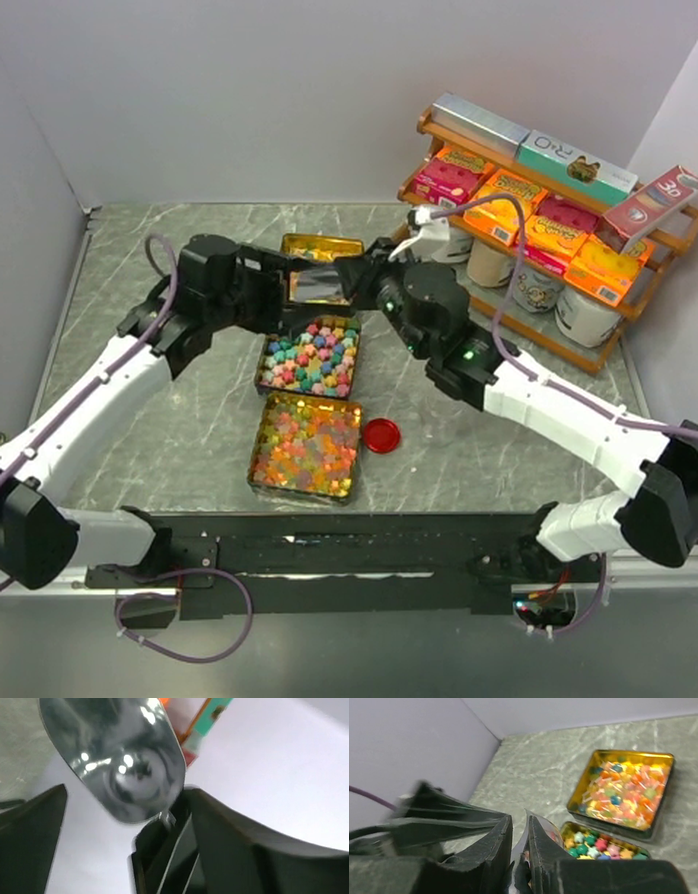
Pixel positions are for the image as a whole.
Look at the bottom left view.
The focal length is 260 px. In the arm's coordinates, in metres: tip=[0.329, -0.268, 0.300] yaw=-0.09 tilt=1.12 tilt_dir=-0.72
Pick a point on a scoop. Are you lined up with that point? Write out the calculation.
Scoop: at (109, 752)
Going straight down, the gripper lands at: (85, 764)
Offset right in the picture ≈ 0.014 m
Offset up in the picture ≈ -0.005 m, after correcting for the viewing angle (in raw pixels, the point is above the landing spot)
Picture right, in the arm's axes = (cos(yaw), sin(yaw)) = (cos(-0.09), sin(-0.09)) = (0.996, -0.090)
Picture up, in the arm's axes = (-sin(yaw), cos(yaw)) = (0.090, 0.996)
Move = offset right * picture right + offset up * picture up = 0.014 * (0.996, -0.090) + (-0.005) * (0.090, 0.996) = (0.013, -0.006) m
New position = tip + move = (0.329, -0.268) + (0.013, -0.006) = (0.342, -0.274) m
Distance to move = sqrt(0.013^2 + (-0.006)^2) = 0.014 m
Lined up (within 0.02 m)? 0.014 < 0.02, so yes
